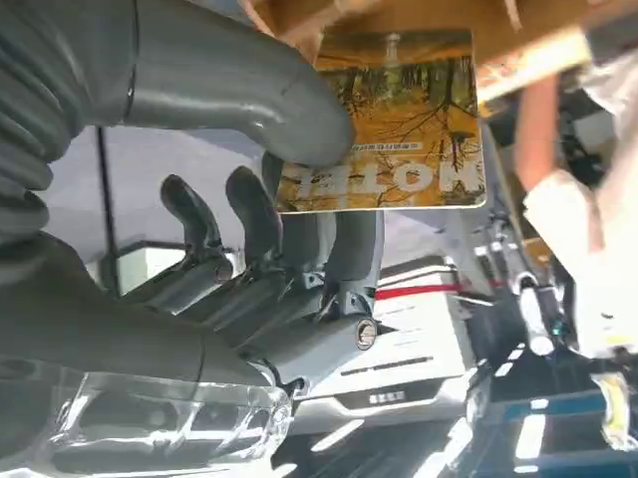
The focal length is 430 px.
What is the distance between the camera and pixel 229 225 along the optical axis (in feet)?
10.718

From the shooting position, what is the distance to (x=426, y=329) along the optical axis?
281.36 inches

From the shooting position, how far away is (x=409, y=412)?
691.4cm

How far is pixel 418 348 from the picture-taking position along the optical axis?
7153mm

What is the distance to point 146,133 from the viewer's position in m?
1.879

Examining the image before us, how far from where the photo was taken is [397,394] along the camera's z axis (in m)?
7.051

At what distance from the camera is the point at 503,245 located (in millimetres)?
1980

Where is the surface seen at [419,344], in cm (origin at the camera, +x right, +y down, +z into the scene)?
(169.2, 177.0, 715.6)

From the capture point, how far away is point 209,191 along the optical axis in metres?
2.586

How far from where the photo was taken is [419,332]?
7.184 metres
